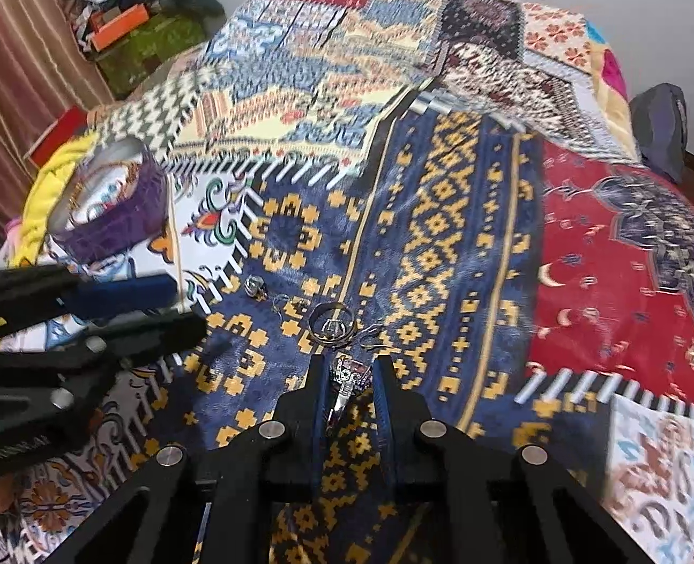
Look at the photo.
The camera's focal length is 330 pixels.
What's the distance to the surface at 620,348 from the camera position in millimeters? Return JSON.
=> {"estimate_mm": 91}
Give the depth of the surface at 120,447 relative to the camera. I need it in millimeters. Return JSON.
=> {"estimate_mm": 120}
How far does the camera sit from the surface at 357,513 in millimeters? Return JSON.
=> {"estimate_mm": 88}
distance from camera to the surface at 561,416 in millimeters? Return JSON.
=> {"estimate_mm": 84}
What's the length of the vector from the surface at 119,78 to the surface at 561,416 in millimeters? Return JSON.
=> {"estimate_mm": 1970}
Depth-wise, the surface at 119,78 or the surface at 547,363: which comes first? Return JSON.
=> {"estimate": "surface at 547,363"}
